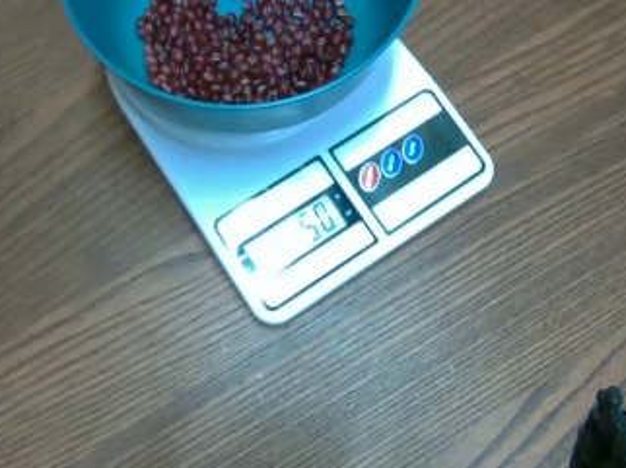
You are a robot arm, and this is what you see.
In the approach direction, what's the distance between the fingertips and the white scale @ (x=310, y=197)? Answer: 9.0in
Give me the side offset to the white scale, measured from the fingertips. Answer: right 0.5in
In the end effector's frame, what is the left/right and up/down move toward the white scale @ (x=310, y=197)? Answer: right 0.5in and down 2.6in
